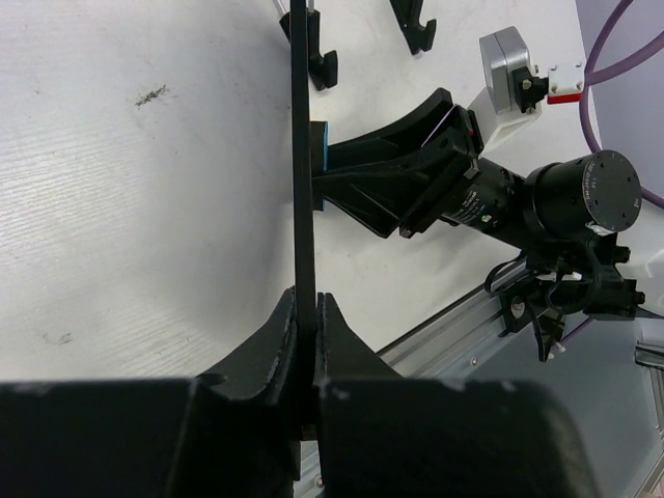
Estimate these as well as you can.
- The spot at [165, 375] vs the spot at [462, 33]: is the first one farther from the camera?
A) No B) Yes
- A) No
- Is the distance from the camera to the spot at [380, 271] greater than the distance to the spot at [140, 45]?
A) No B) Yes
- B) Yes
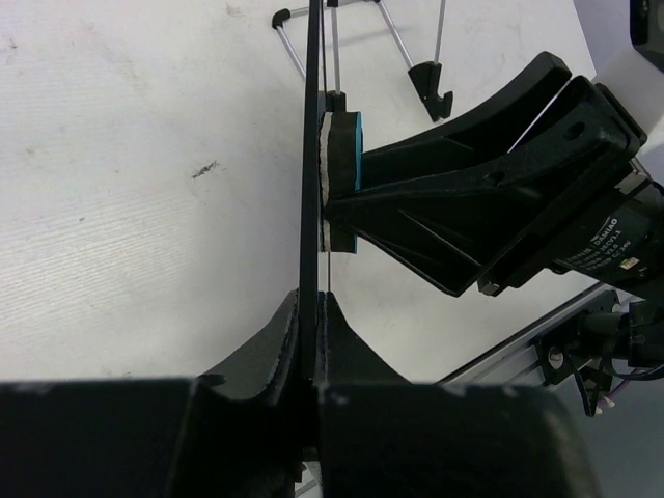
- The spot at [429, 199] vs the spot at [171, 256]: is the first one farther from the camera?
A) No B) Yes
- A) No
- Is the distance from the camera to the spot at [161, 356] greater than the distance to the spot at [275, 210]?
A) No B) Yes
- A) No
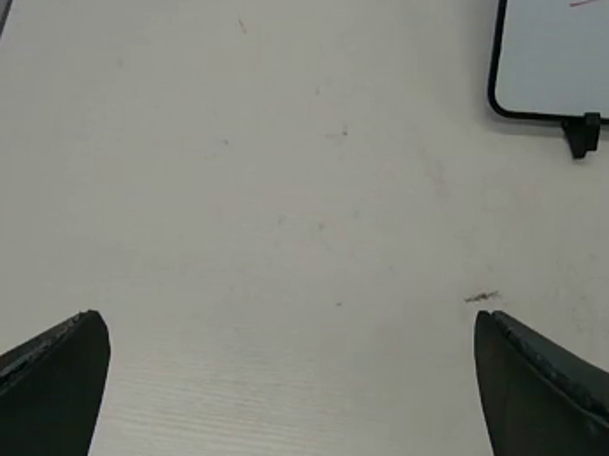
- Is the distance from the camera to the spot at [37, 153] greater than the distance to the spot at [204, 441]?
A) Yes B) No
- A) Yes
